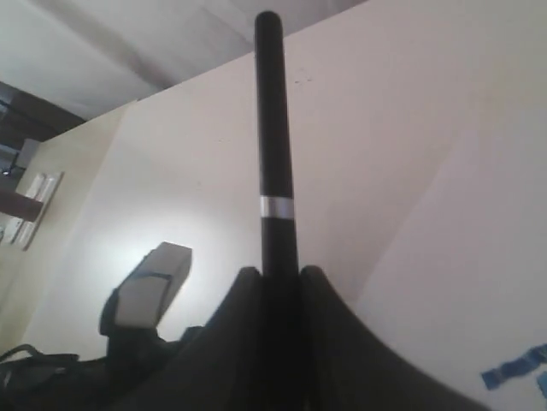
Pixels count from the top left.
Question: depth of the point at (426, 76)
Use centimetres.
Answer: Approx. 32 cm

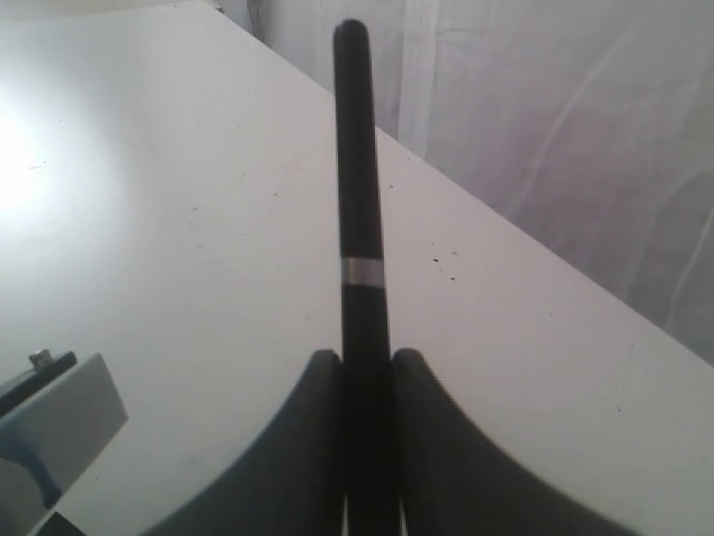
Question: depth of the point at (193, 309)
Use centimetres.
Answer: Approx. 34 cm

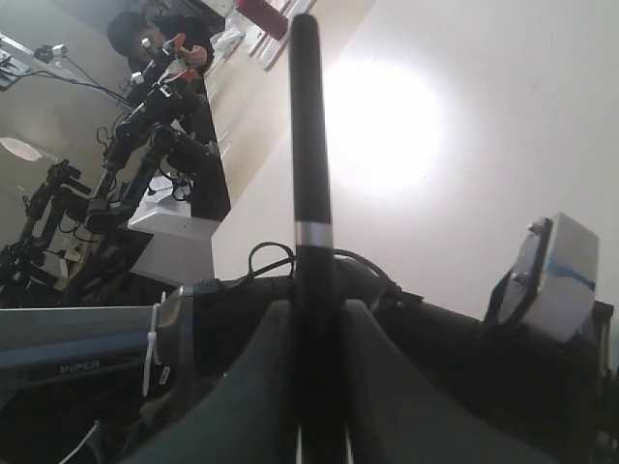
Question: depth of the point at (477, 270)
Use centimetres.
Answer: Approx. 42 cm

